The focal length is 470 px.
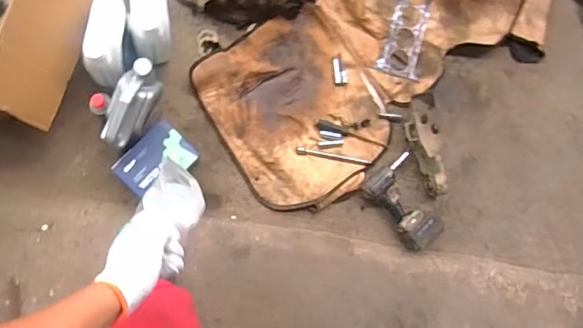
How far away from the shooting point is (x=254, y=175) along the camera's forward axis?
58.83 inches

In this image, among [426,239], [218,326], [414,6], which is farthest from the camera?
[414,6]

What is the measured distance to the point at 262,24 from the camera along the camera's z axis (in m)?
1.538

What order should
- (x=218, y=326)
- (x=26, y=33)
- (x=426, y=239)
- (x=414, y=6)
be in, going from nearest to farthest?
(x=26, y=33), (x=218, y=326), (x=426, y=239), (x=414, y=6)

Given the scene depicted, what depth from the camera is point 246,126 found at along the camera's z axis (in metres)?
1.491

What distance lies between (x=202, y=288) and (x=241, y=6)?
0.879 meters

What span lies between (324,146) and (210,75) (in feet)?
1.390

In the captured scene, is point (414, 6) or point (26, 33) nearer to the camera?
point (26, 33)

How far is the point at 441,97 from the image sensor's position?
1639 mm

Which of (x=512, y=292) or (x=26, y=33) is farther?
(x=512, y=292)

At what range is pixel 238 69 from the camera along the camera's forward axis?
1.462m

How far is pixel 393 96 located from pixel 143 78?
0.831 metres

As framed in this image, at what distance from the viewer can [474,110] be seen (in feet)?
5.404

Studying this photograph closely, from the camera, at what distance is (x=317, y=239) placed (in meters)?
1.517

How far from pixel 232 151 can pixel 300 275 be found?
17.40 inches

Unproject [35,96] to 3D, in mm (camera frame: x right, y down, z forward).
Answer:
(-684, -183, 1181)

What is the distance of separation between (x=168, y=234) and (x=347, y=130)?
1.048 metres

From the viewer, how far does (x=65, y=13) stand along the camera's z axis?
3.913 feet

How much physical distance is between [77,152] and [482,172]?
1.317 m

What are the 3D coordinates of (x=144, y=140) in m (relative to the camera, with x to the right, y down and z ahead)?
(-0.424, -0.069, 1.309)

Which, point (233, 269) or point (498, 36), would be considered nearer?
point (233, 269)

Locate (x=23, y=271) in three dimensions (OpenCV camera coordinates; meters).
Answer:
(-0.789, 0.314, 1.254)

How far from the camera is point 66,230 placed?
4.295ft
